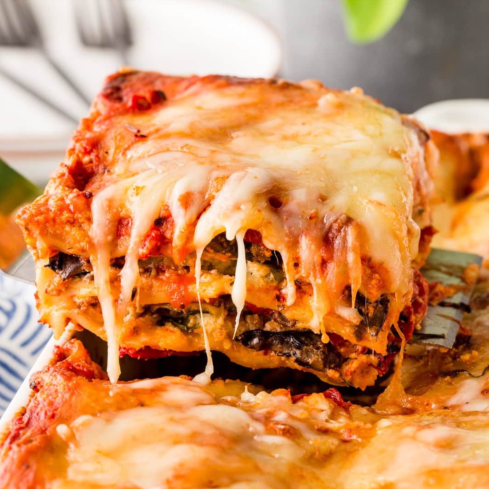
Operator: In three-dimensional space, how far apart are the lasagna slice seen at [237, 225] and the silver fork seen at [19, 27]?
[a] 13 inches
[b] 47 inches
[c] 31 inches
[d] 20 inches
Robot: [a] 13 inches
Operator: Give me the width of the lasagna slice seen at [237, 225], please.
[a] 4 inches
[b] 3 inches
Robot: [b] 3 inches
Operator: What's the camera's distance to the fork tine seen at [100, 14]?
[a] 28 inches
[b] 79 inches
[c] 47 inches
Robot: [a] 28 inches
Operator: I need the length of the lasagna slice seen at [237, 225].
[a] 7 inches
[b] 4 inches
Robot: [b] 4 inches
